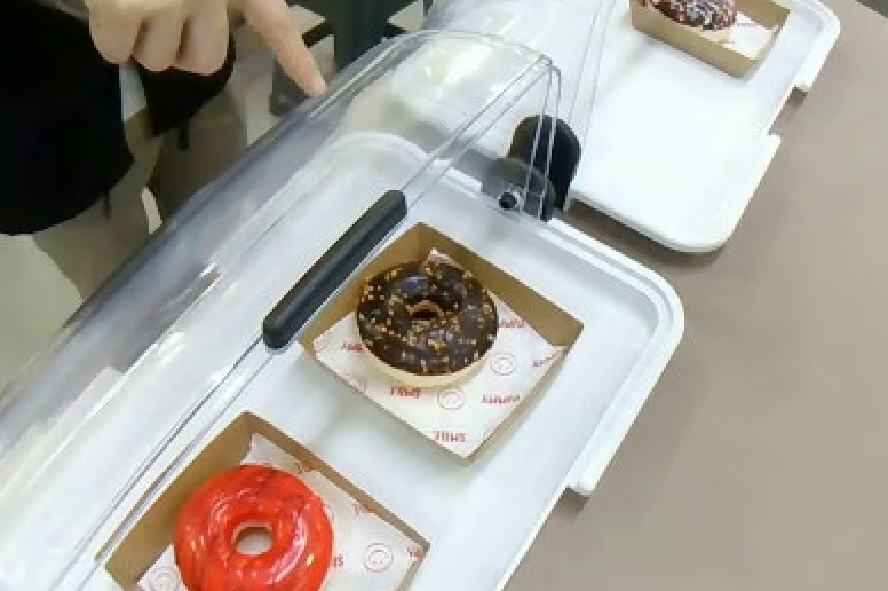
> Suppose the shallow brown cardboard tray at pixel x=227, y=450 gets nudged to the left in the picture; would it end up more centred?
no
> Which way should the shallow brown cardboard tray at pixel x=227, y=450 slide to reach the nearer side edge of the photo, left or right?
left
